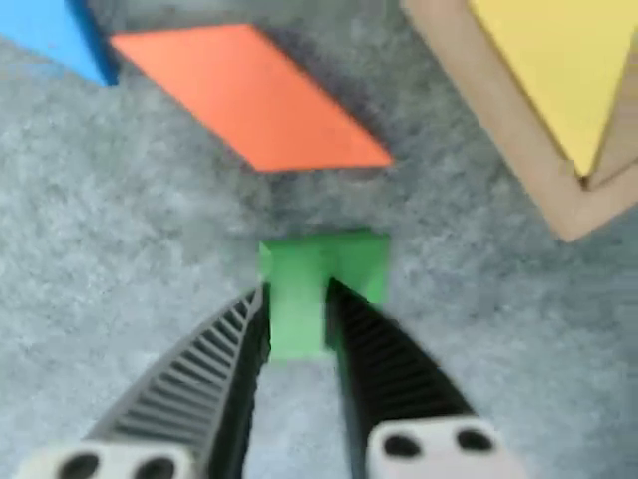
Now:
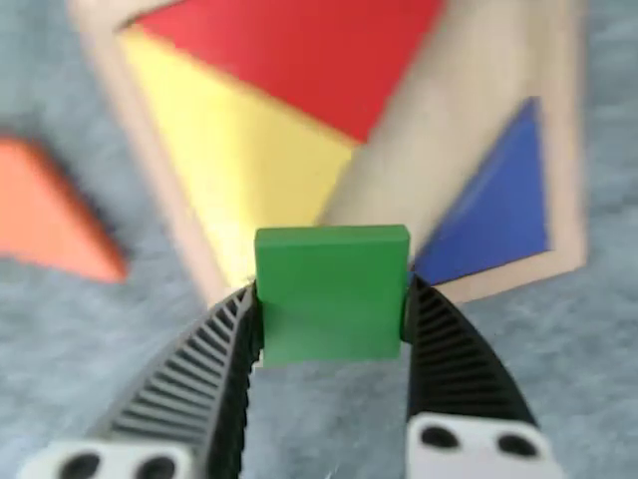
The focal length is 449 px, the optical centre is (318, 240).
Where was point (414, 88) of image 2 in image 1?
out of view
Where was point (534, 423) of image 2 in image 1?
on the gripper
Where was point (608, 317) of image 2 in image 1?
out of view
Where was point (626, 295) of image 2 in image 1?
out of view
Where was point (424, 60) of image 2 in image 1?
out of view
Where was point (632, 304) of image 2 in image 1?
out of view
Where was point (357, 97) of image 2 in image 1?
out of view
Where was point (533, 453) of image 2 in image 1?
on the gripper
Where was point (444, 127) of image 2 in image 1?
out of view
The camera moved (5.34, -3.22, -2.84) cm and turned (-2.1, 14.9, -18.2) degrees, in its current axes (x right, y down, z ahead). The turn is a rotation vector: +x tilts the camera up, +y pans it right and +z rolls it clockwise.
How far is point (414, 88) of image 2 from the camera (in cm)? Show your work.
In image 1: out of view, so can't triangulate
Depth ~ 13.0 cm
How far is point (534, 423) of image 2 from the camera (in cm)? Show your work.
In image 1: it moves with the camera, so can't triangulate
Depth ~ 7.6 cm
